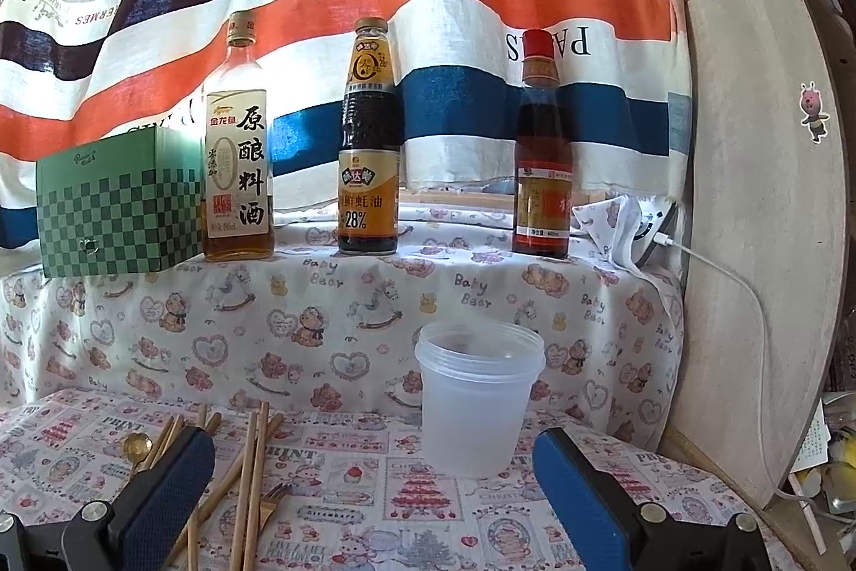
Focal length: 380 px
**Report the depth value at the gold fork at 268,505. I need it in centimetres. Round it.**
23

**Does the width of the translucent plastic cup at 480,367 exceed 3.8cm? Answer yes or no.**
yes

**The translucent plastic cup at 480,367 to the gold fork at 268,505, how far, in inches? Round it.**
7

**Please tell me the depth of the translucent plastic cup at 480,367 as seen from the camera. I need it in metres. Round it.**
0.24

